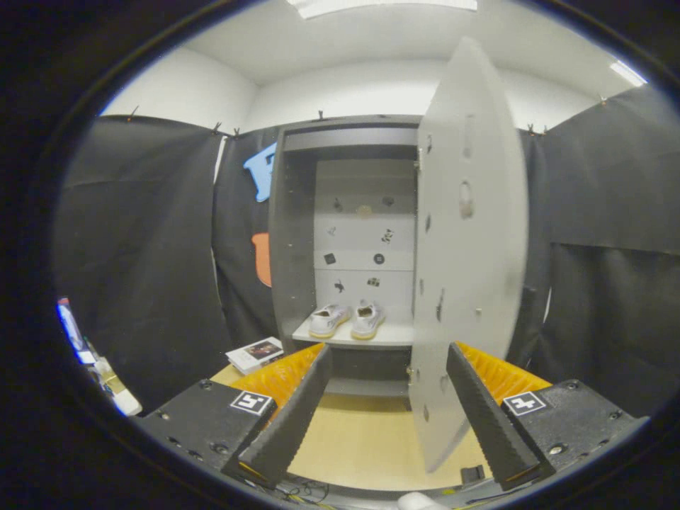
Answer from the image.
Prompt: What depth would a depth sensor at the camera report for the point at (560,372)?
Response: ~60.6 cm

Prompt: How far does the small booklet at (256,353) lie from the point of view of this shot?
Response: ~82.5 cm

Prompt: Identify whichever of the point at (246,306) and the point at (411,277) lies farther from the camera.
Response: The point at (246,306)

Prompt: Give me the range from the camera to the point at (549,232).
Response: ~82.9 cm

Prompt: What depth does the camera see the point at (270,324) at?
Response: ~112.0 cm

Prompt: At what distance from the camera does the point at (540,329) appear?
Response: ~85.5 cm

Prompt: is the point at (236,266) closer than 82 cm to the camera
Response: Nope

